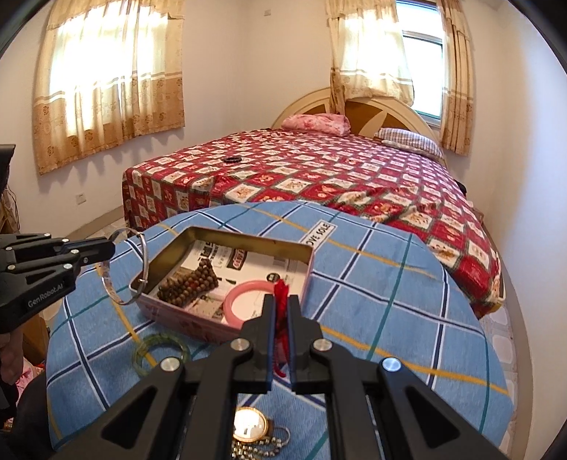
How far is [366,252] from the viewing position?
0.35m

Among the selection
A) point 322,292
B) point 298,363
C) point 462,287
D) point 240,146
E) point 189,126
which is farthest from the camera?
point 189,126

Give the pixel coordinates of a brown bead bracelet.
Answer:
(192,281)

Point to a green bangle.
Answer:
[162, 352]

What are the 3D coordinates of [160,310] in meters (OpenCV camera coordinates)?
(-0.134, 0.086, 0.206)

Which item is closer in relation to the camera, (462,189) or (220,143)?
(220,143)

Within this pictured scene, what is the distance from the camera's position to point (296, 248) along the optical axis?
30.6cm

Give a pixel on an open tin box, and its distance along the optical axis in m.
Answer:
[226, 235], 0.327 m

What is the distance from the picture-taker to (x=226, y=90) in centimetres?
227.9

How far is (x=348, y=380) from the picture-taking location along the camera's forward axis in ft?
0.17

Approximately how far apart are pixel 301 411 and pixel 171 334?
0.17 meters

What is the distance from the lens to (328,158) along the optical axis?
3.266 feet

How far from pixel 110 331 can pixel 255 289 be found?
8.06 inches

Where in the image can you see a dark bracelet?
(232,159)

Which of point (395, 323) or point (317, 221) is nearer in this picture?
point (395, 323)

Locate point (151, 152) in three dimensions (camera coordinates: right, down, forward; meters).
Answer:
(-1.272, -0.776, 1.820)

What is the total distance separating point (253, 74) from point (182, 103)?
1.08 meters

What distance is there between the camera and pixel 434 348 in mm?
188

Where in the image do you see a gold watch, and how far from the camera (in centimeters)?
(250, 425), 13.1 centimeters

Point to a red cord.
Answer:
[281, 288]

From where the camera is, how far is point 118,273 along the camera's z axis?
277 mm

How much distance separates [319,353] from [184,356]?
183mm

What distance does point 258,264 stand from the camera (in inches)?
12.77
